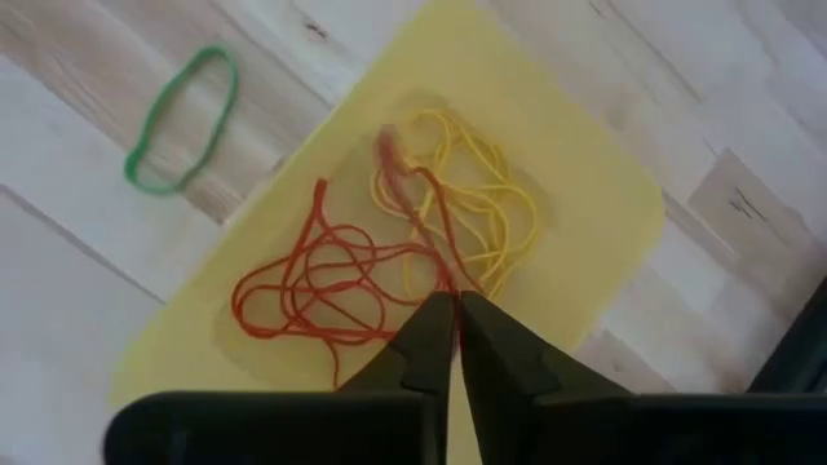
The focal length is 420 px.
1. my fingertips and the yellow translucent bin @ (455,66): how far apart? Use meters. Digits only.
0.154
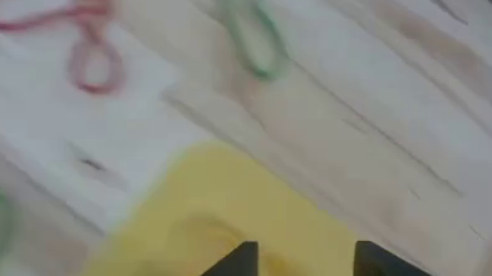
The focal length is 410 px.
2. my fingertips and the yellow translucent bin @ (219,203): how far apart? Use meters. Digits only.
0.118
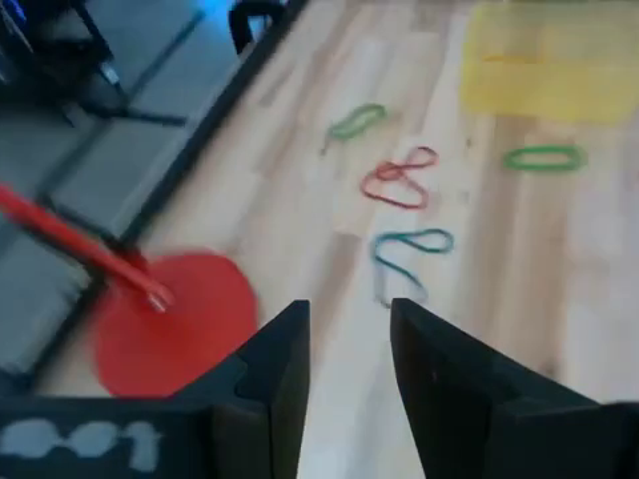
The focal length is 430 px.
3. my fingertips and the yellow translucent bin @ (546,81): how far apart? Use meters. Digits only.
0.437
